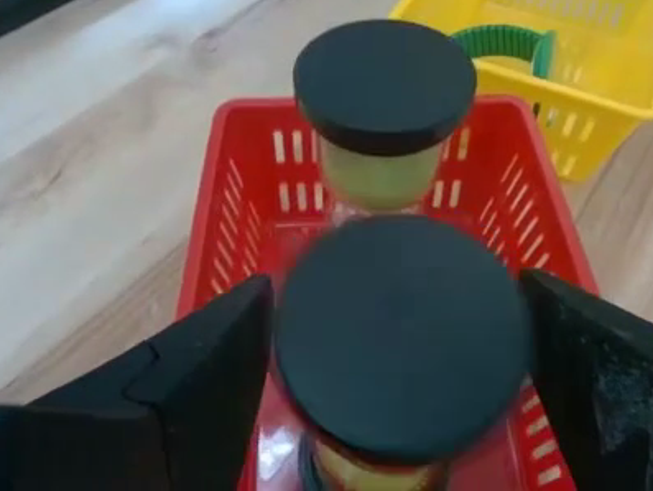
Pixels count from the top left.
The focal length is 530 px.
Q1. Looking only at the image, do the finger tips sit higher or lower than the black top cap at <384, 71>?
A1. lower

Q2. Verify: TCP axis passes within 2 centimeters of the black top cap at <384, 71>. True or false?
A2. false

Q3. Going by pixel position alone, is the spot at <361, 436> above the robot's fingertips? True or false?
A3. false

